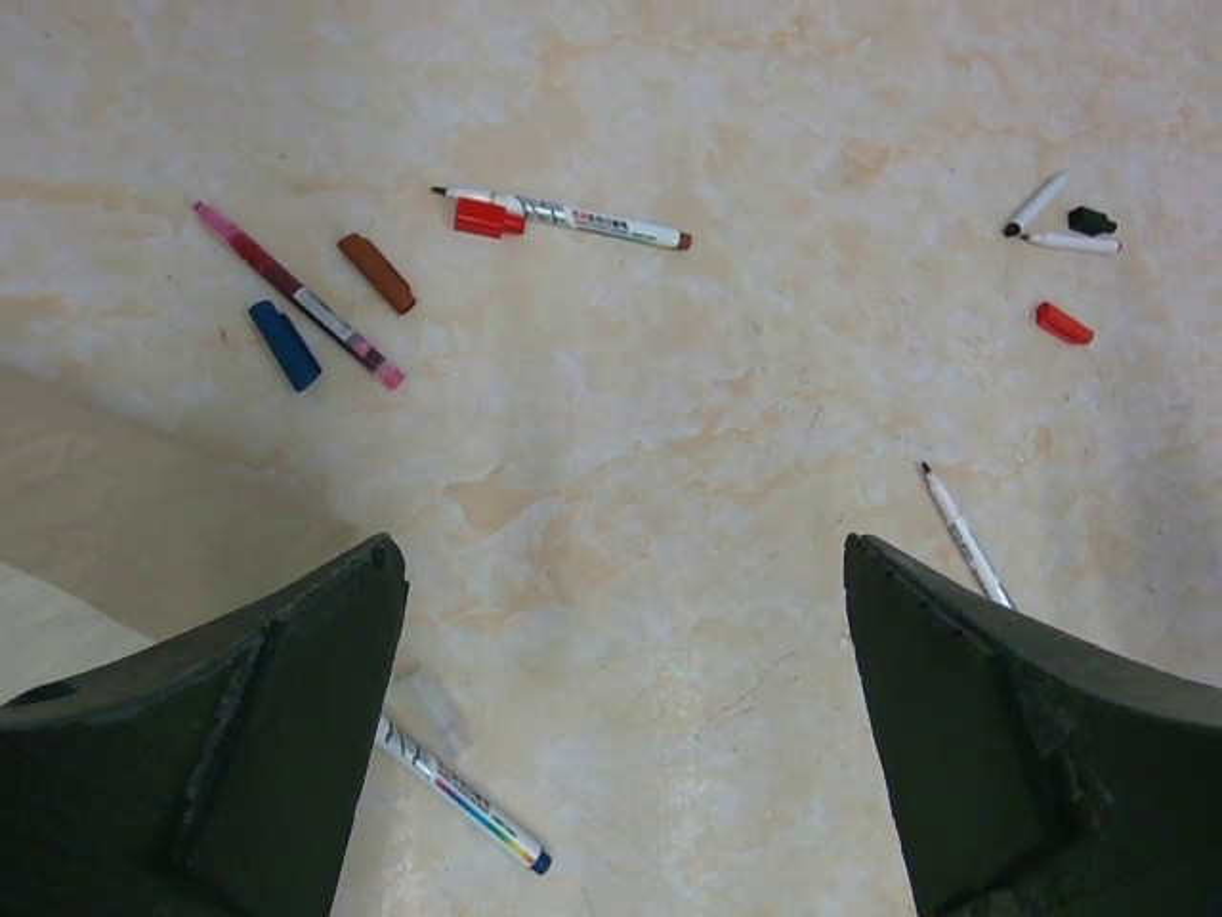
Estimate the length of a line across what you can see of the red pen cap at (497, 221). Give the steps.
Actual span ~ 3.4 cm
Edge pixels: (454, 213), (523, 226)
Apparent span = sqrt((523 - 454)**2 + (226 - 213)**2) = 70 px
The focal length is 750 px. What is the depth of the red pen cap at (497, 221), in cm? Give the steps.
Distance = focal length * actual span / apparent span = 750 * 3.4 / 70 = 36.4 cm
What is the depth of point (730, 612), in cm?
37.4
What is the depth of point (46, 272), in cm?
30.3
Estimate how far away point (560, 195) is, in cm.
38.7
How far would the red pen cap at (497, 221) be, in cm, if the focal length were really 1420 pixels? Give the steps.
Distance = focal length * actual span / apparent span = 1420 * 3.4 / 70 = 69.0 cm
